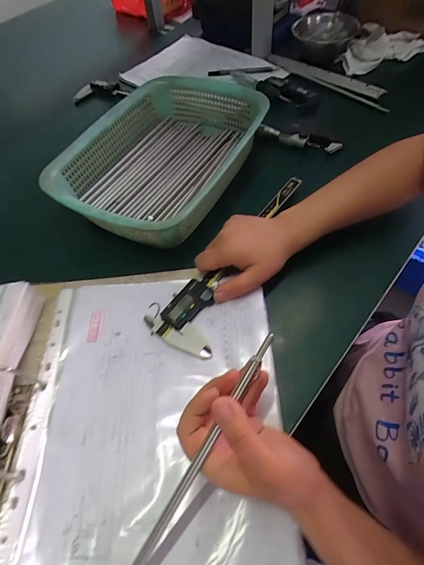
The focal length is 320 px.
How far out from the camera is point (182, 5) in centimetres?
82.0

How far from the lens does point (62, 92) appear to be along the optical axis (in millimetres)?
1151

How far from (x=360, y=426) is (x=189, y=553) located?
0.210 metres

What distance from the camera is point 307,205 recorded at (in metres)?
0.367

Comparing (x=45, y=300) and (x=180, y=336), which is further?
(x=45, y=300)

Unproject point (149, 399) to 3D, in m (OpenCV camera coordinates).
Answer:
(-0.060, 0.113, 0.309)

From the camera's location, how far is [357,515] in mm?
238

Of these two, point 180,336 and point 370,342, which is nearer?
point 180,336

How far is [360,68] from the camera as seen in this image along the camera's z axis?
1.882 feet

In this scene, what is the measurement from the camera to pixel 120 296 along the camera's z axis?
36.9 centimetres

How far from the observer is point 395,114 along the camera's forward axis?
2.019 feet

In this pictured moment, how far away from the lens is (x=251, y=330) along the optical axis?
0.339 meters

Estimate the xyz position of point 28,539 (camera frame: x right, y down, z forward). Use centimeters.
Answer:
(-14.6, 20.4, 25.4)

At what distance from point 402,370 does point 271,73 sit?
1.898ft

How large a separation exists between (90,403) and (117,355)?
0.051 metres

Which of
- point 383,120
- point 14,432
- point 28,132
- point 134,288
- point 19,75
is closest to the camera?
point 14,432

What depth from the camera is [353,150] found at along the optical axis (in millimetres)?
640

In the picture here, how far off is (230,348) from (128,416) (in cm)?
11.7

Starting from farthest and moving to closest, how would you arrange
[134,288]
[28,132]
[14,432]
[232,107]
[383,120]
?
[28,132]
[383,120]
[232,107]
[134,288]
[14,432]

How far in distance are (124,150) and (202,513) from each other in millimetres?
487

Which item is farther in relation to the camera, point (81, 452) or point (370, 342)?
point (370, 342)

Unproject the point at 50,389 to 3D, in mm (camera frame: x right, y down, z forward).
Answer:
(-161, 107, 319)

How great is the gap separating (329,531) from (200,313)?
20.9cm
